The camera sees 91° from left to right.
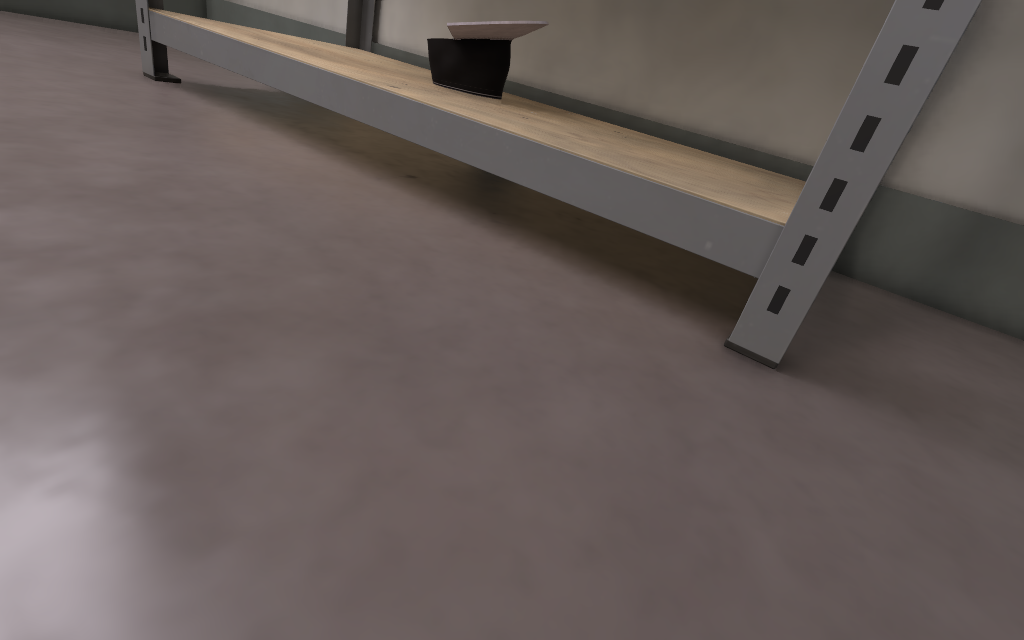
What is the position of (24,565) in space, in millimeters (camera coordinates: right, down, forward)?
(-139, 70, 144)

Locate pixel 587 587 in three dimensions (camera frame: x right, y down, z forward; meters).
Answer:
(0.027, 0.095, 0.178)

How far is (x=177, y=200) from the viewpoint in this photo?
0.398m

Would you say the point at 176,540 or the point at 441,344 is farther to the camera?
the point at 441,344

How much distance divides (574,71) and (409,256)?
59.6cm

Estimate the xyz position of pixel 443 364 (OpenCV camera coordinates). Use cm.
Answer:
(-3.8, 2.5, 28.0)

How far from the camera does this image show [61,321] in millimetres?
240

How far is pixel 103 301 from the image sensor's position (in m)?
0.261

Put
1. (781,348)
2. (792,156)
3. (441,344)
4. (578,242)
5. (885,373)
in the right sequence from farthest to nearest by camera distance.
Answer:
(792,156), (578,242), (885,373), (781,348), (441,344)

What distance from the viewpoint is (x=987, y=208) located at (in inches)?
23.37

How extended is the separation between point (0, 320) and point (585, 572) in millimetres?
282

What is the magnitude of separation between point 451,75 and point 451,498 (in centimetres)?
61.1

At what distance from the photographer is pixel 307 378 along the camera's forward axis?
0.244 meters

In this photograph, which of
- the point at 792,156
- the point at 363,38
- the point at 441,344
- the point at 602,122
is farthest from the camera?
the point at 363,38

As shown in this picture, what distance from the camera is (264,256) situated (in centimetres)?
34.7

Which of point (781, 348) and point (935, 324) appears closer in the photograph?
point (781, 348)

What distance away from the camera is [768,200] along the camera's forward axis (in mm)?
426

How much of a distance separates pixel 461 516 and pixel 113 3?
5.377 feet

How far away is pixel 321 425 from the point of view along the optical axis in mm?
218

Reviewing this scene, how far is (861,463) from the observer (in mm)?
287

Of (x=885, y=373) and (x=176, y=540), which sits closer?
(x=176, y=540)

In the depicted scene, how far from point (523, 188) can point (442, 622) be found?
0.624 m

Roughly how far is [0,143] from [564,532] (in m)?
0.551
